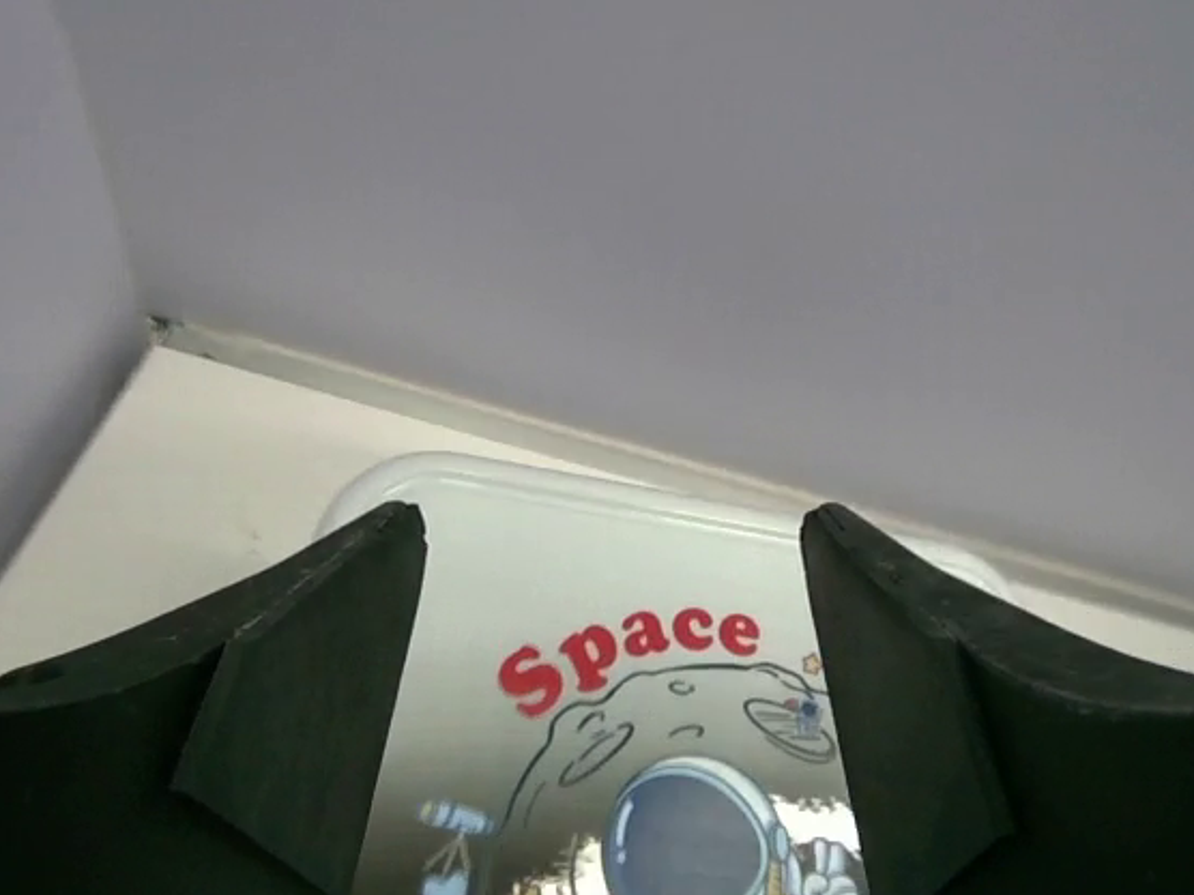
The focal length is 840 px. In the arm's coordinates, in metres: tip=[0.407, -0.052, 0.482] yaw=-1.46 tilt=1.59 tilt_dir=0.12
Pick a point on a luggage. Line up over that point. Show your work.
Luggage: pixel (662, 752)
Where the gripper would land: (447, 840)
Offset right in the image ≈ 0.088 m
Offset up in the image ≈ 0.043 m
Image right, in the arm's axes = (cos(yaw), sin(yaw)) = (cos(-1.46), sin(-1.46)) = (0.111, -0.994)
Image up, in the arm's axes = (-sin(yaw), cos(yaw)) = (0.994, 0.111)
Move = offset right · image right + offset up · image up = 0.088 · (0.111, -0.994) + 0.043 · (0.994, 0.111) = (0.053, -0.083) m
Goal = tip + move = (0.407, -0.052) + (0.053, -0.083) = (0.460, -0.135) m
Length of the move = √(0.053² + (-0.083)²) = 0.098 m
Lined up before moving (within 0.02 m)? 0.098 ≥ 0.02, so no
